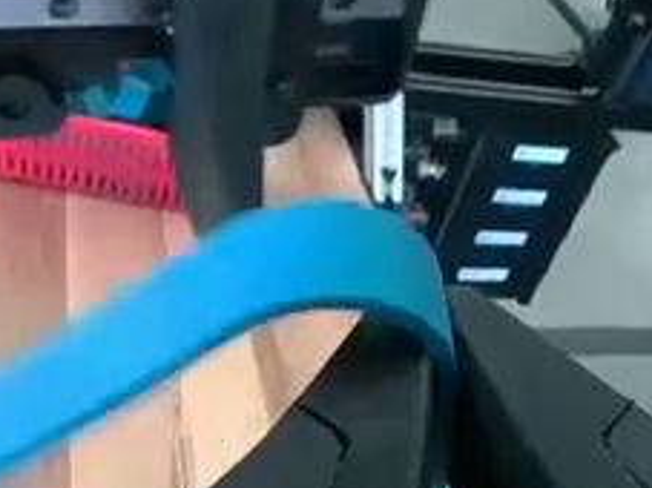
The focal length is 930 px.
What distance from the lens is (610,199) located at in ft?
7.463

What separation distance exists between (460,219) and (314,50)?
541 millimetres

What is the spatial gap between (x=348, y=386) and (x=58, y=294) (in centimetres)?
40.2

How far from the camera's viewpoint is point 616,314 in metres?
1.933

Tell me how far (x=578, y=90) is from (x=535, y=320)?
1.167 meters

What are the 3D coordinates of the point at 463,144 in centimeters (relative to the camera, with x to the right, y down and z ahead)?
(10.4, -7.5, 69.9)

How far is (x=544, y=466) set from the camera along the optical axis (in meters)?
0.067

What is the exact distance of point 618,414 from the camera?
0.074 meters

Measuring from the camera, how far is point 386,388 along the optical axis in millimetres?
80

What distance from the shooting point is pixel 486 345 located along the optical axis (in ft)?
0.292

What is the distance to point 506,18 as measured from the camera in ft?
9.689

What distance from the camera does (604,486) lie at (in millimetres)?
64

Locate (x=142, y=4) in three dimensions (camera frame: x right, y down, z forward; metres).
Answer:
(-0.039, -0.050, 0.193)

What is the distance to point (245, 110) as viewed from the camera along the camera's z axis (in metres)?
0.161

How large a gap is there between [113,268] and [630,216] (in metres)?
1.952

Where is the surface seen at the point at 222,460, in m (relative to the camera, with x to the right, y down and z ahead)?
(-0.045, 0.093, 0.410)
